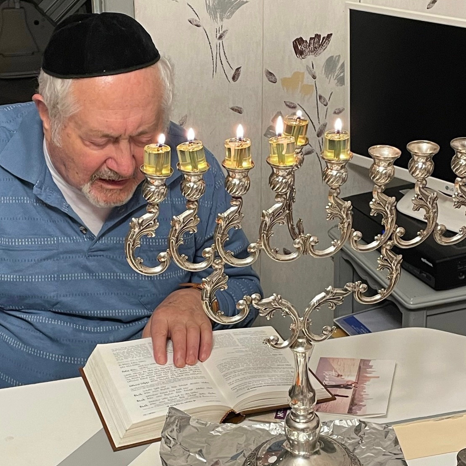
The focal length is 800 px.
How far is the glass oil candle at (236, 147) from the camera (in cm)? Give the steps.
Opposite edges: (239, 124), (245, 170)
Physical size ≈ 5.4 cm
Size in the image = √((245 - 239)² + (170 - 124)²) = 46 px
Distance = focal length × physical size / size in the image = 800 × 5.4 / 46 = 93.9 cm
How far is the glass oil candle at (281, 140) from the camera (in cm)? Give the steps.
Opposite edges: (280, 116), (280, 167)
Physical size ≈ 5.8 cm
Size in the image = 167 - 116 = 51 px
Distance = focal length × physical size / size in the image = 800 × 5.8 / 51 = 91.0 cm
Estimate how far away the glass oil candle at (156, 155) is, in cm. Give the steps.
Opposite edges: (161, 133), (161, 177)
Physical size ≈ 5.1 cm
Size in the image = 177 - 133 = 44 px
Distance = focal length × physical size / size in the image = 800 × 5.1 / 44 = 92.7 cm
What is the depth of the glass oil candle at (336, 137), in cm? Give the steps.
Opposite edges: (337, 118), (337, 162)
Physical size ≈ 5.2 cm
Size in the image = 162 - 118 = 44 px
Distance = focal length × physical size / size in the image = 800 × 5.2 / 44 = 94.5 cm
